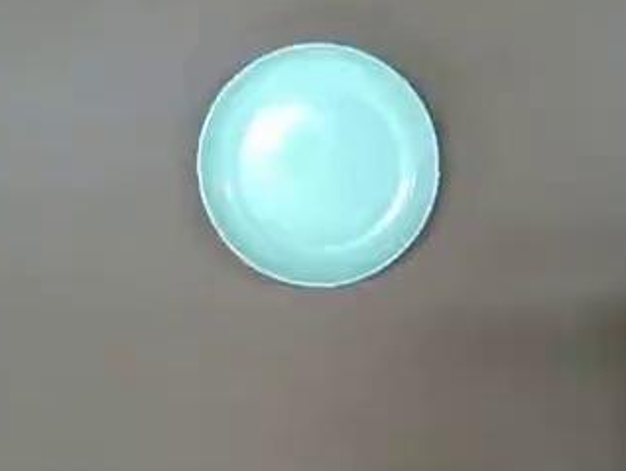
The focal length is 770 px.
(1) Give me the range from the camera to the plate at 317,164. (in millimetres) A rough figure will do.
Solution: As far as I can tell, the plate at 317,164 is 650 mm from the camera.
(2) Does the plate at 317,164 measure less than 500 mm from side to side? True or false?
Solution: true
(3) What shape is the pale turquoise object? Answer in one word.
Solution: round
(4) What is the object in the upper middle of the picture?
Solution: a plate
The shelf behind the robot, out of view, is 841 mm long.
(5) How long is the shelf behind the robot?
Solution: 841 mm
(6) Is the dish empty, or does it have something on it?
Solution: it's empty
